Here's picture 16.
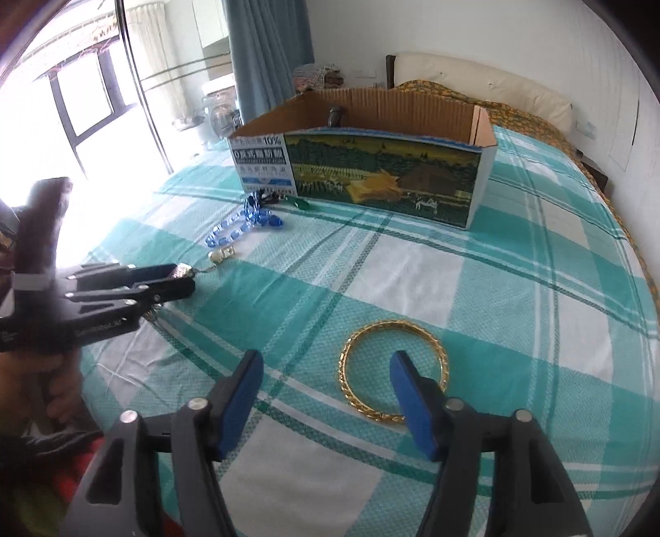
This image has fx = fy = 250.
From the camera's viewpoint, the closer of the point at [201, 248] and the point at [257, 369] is the point at [257, 369].
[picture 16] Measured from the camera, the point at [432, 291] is 0.177 metres away.
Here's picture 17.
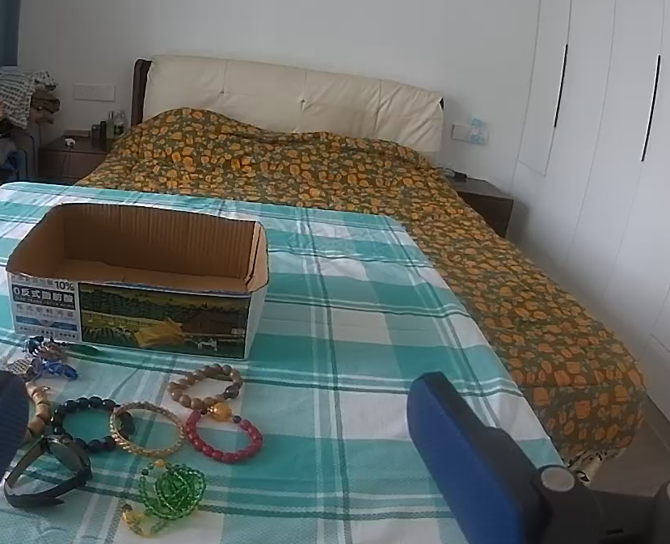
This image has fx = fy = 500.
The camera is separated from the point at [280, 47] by 2.563 metres.
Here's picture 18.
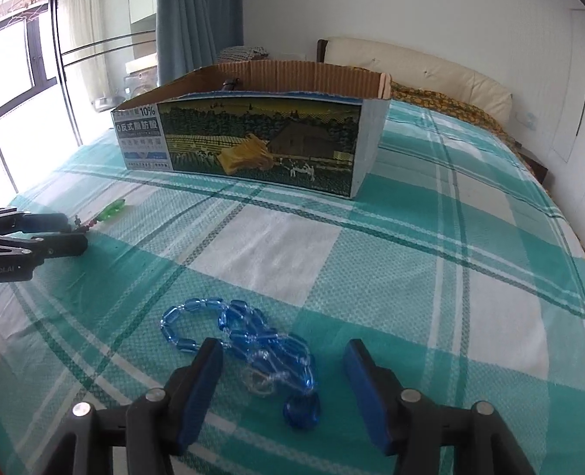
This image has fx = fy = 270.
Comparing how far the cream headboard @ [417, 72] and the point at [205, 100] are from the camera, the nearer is the point at [205, 100].
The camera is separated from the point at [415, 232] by 0.191 metres.
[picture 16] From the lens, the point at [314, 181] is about 0.252 metres away.
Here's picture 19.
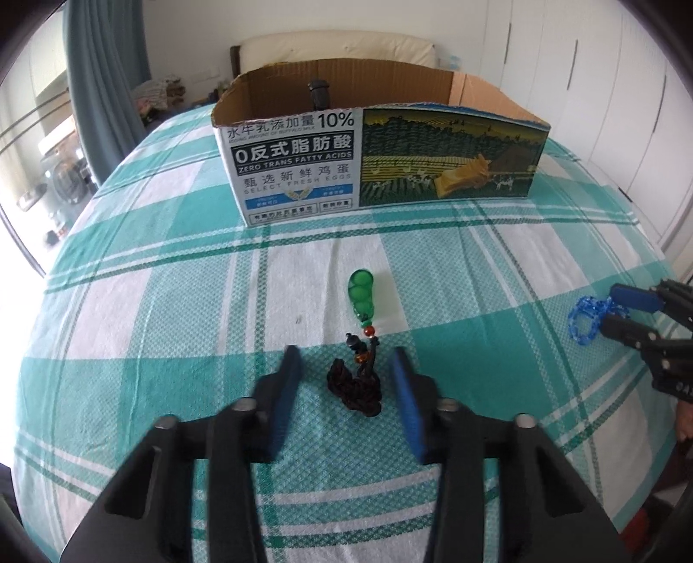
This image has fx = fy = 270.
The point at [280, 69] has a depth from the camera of 0.232 metres.
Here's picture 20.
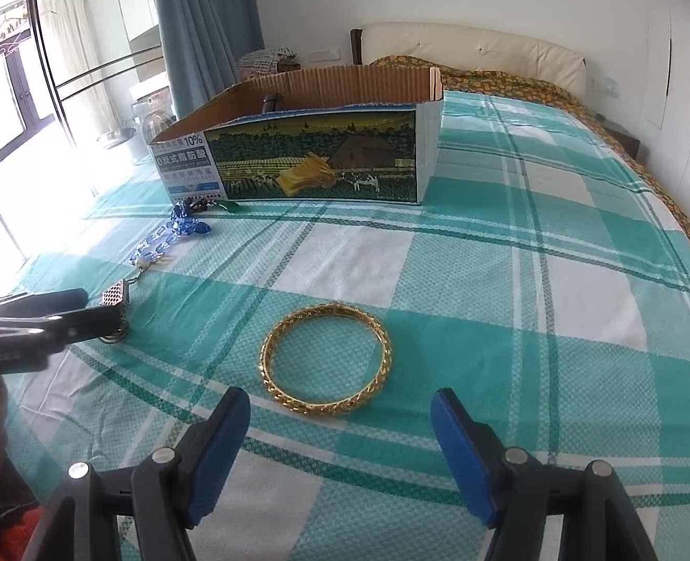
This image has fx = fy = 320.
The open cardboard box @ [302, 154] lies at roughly 0.246 metres from the camera.
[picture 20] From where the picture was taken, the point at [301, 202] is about 0.279 metres away.
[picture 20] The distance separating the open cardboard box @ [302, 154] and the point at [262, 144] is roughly 0.037 metres.
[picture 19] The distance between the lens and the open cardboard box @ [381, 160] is 0.166 metres.
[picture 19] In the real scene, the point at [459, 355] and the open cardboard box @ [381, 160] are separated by 0.132 metres, point to point.
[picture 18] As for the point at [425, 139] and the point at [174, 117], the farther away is the point at [425, 139].
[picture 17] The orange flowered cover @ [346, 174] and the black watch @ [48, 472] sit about 2.193 metres from each other.
